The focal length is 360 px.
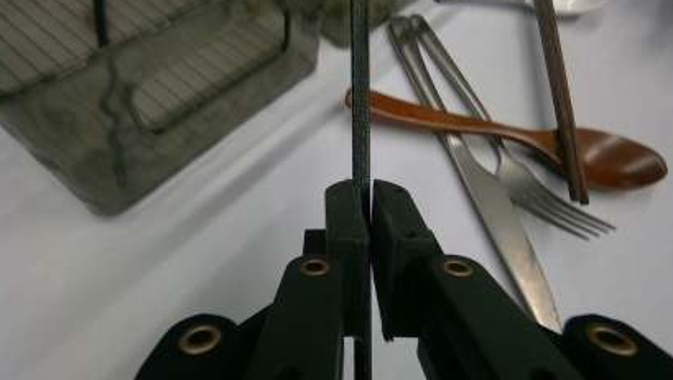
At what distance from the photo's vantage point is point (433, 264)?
0.237 ft

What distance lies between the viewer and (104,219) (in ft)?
0.552

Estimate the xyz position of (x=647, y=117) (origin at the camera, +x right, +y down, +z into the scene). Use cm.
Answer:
(21.1, -4.9, 24.2)

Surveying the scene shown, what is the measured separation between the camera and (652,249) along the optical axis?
192mm

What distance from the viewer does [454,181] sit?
7.86 inches

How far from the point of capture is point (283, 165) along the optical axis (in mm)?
194

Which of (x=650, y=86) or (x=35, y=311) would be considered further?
(x=650, y=86)

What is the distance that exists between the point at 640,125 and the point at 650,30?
0.391 feet

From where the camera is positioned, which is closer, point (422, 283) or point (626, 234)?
point (422, 283)

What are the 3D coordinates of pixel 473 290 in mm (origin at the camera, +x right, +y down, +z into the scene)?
(25, 18, 65)

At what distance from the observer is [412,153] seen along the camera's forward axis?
207mm

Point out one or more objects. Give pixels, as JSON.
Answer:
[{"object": "thin black chopstick", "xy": [361, 89]}]

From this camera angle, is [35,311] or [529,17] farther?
[529,17]

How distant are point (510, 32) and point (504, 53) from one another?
0.028 meters

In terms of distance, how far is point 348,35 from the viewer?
0.230 metres

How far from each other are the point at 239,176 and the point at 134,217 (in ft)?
0.176

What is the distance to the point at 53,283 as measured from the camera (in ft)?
0.500

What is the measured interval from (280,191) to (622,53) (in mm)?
286
